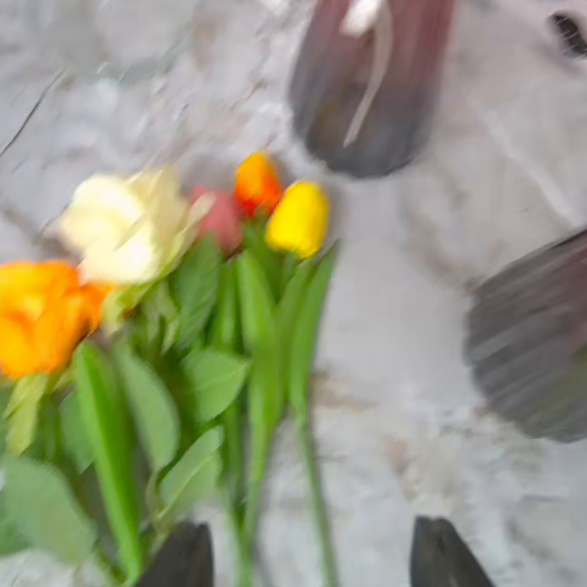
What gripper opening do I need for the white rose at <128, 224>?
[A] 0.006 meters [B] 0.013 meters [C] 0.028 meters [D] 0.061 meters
D

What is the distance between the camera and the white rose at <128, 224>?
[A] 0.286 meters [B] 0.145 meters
A

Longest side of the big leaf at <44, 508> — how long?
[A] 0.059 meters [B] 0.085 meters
A

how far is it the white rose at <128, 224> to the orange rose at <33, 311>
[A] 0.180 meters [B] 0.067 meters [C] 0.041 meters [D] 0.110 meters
B

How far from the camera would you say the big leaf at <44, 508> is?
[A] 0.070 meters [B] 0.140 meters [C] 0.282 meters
C

